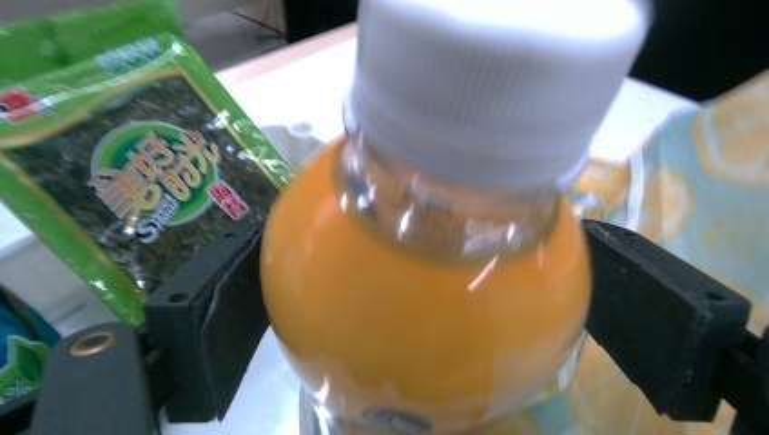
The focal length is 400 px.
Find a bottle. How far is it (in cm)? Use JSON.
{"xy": [425, 265], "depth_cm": 6.4}
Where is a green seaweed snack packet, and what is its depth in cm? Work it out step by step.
Pixel: (142, 167)
Endpoints: (37, 234), (218, 83)
Span in pixels = √((218 - 37)² + (234 - 83)²) = 236 px
Physical span ≈ 10.7 cm
Distance = focal length · physical span / span in pixels = 400 · 10.7 / 236 = 18.1 cm
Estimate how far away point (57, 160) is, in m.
0.16
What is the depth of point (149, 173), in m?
0.18
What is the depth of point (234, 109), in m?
0.21
